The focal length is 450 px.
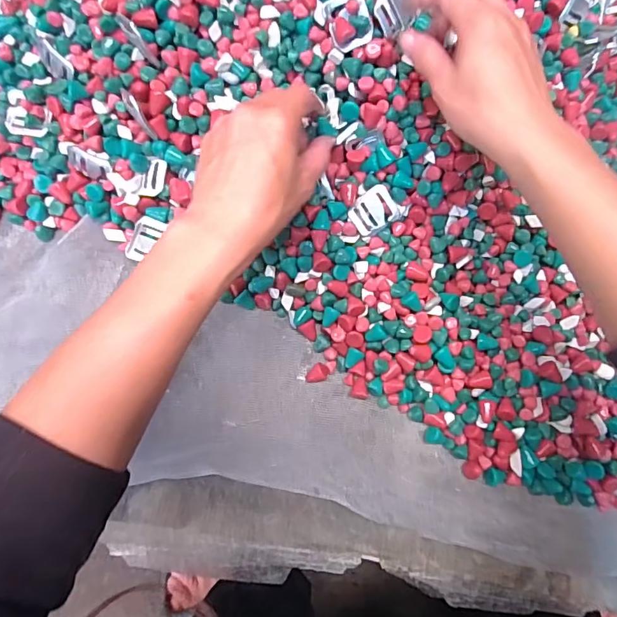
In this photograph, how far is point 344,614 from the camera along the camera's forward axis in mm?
466

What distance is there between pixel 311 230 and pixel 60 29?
23.1cm

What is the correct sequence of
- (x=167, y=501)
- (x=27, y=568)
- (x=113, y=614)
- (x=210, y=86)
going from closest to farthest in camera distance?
(x=27, y=568)
(x=210, y=86)
(x=167, y=501)
(x=113, y=614)

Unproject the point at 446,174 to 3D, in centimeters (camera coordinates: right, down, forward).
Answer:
(10.9, -10.7, 34.3)

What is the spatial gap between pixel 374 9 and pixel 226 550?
1.370ft

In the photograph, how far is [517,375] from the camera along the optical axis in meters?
0.34

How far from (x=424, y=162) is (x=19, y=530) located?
0.33m

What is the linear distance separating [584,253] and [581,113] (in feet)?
0.70

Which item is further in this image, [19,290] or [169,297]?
[19,290]

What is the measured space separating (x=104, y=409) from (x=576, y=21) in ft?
1.45

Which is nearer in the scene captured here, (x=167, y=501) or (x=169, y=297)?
(x=169, y=297)

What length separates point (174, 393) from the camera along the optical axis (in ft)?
1.18

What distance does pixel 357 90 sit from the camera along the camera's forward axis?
1.041 feet

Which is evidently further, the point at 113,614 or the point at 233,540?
the point at 113,614

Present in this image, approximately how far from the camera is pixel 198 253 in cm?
25.4

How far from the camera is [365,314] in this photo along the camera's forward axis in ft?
1.16

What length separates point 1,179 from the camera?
38.0cm

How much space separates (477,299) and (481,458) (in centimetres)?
12.6

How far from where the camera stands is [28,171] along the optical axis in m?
0.38

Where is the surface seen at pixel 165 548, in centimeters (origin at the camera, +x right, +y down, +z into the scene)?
(-10.5, 17.7, 36.3)

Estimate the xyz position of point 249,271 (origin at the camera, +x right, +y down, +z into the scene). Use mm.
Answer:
(-46, -31, 367)

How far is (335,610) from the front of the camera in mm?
464

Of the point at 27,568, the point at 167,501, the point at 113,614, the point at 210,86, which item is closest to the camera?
the point at 27,568
